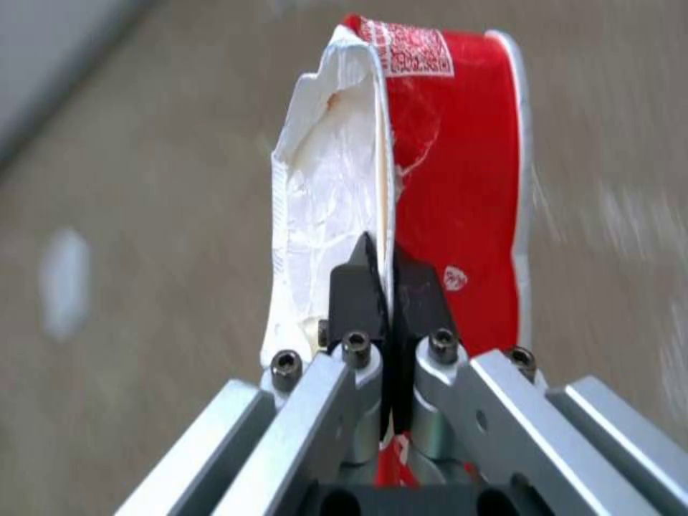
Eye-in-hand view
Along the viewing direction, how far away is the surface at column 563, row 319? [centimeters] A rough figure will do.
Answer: Approximately 36 cm.
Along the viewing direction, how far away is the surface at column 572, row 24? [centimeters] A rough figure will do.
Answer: Approximately 55 cm.
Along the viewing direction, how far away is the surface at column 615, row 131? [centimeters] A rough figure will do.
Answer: Approximately 44 cm.
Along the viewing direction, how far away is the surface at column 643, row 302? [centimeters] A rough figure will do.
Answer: Approximately 34 cm.
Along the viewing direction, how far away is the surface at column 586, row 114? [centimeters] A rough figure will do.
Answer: Approximately 46 cm.
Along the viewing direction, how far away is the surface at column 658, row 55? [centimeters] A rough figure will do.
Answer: Approximately 46 cm.
